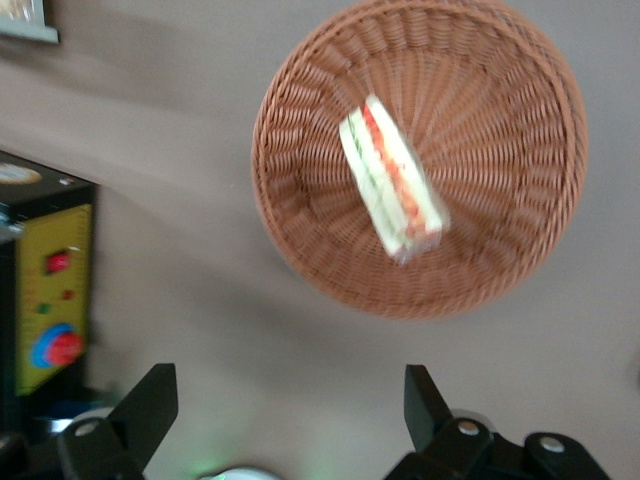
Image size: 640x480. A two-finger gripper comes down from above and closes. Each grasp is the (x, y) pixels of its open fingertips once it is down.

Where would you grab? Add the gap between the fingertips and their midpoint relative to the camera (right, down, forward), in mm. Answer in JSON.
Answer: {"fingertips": [[354, 213], [434, 160]], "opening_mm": 78, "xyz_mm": [58, -47, 319]}

